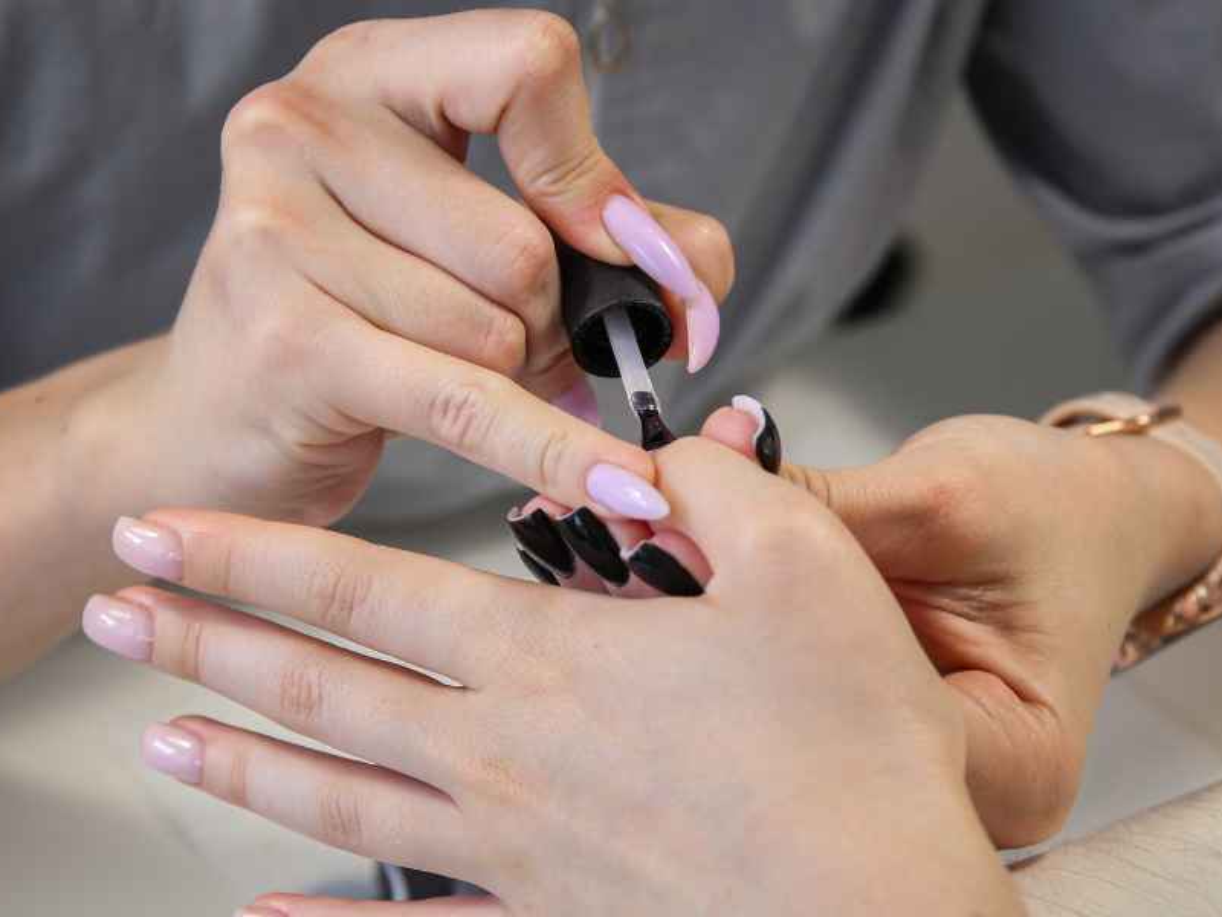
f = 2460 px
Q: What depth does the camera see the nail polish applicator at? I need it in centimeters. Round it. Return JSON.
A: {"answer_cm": 44}
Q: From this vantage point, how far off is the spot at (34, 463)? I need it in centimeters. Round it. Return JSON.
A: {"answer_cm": 48}
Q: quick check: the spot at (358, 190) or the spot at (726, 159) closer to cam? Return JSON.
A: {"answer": "spot at (358, 190)"}
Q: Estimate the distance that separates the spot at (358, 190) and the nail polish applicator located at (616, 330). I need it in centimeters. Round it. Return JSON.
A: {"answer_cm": 5}
